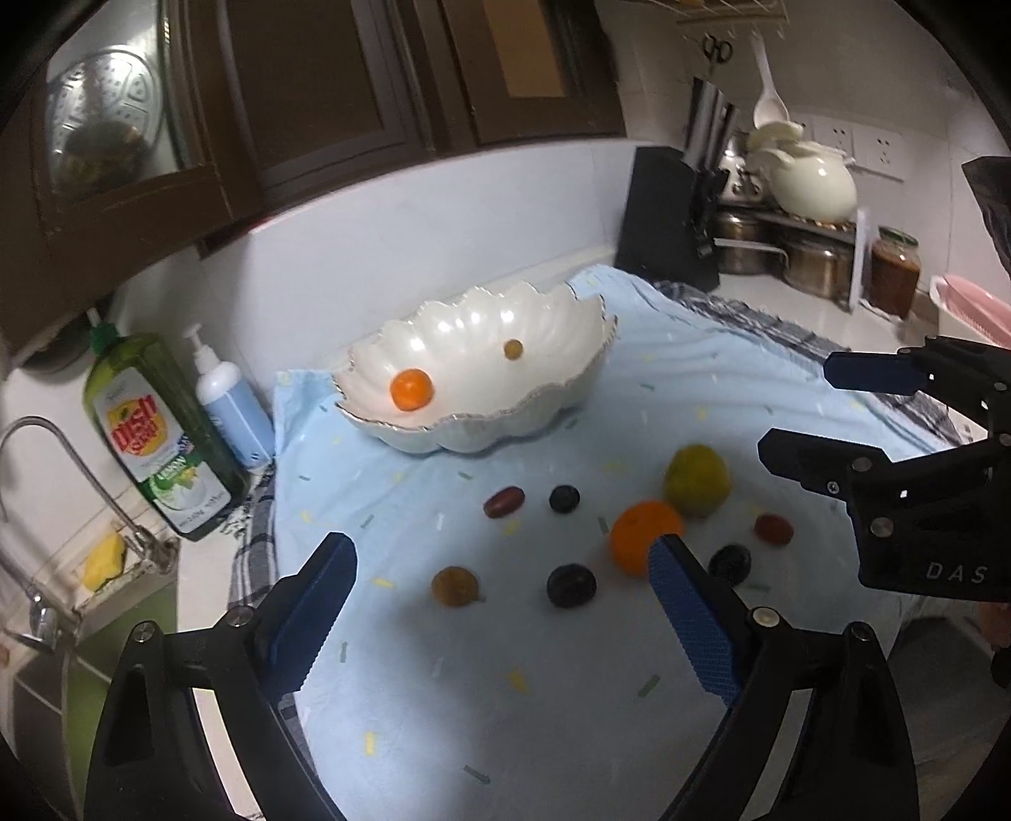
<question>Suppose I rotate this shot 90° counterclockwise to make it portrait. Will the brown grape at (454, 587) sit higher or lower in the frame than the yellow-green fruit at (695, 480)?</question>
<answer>Lower.</answer>
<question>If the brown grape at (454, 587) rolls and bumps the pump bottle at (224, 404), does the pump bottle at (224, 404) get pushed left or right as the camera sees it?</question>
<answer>Left.</answer>
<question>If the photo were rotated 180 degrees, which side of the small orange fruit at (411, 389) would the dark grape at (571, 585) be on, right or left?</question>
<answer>Left.</answer>
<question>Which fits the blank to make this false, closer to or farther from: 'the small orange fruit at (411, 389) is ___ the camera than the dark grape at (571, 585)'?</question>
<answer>Closer to.</answer>
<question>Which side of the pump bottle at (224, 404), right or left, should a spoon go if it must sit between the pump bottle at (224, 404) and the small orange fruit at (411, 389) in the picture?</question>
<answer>Right.</answer>
